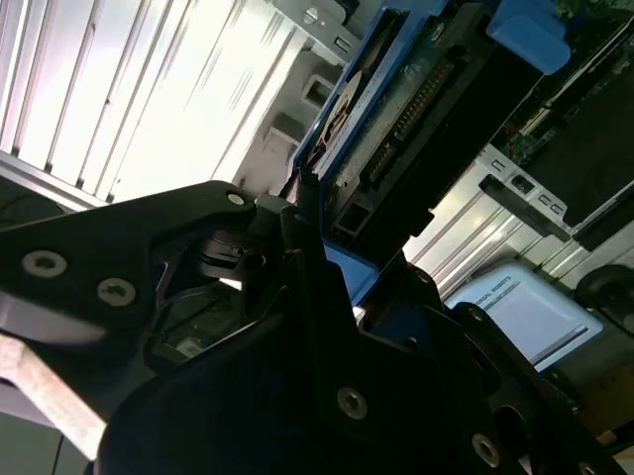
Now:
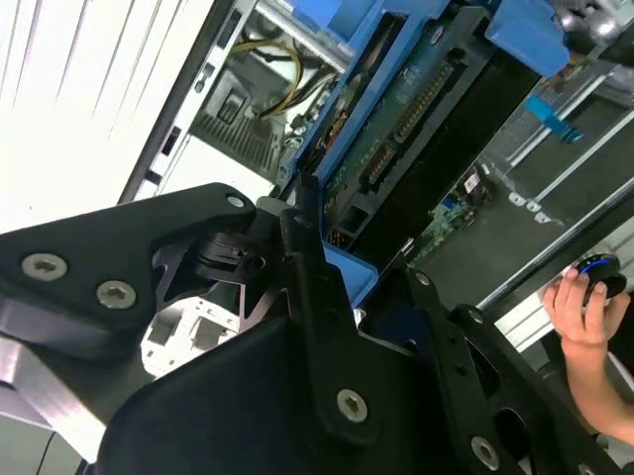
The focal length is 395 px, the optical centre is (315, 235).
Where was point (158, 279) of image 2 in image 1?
on the gripper
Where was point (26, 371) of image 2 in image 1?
on the gripper
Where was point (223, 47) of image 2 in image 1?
out of view
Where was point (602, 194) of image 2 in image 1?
out of view
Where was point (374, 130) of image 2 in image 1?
moved
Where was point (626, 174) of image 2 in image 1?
out of view
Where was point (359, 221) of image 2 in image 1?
moved
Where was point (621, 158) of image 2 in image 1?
out of view
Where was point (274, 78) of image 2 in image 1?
out of view
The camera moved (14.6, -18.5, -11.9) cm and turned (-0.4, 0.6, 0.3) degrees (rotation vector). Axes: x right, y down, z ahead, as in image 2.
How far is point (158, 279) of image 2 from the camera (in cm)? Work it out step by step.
Match in image 1: it moves with the camera, so can't triangulate
Depth ≈ 9.2 cm
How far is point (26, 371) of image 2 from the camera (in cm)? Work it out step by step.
Match in image 1: it moves with the camera, so can't triangulate
Depth ≈ 6.3 cm
